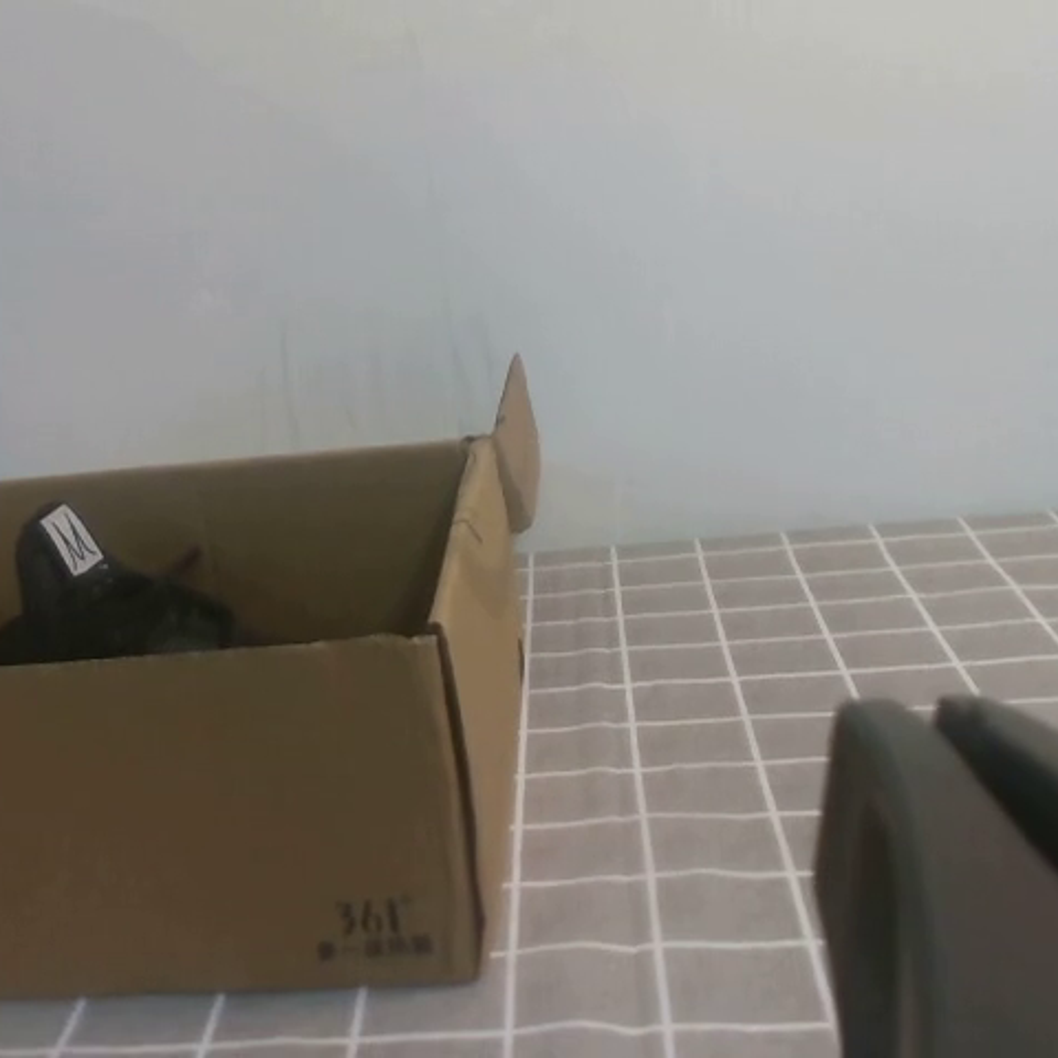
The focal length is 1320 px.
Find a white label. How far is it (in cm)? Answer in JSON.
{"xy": [80, 552], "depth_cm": 55.6}
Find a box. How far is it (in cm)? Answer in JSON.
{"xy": [265, 816], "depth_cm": 41.2}
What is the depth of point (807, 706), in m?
0.578
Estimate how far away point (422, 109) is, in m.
0.715
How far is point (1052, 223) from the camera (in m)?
0.700
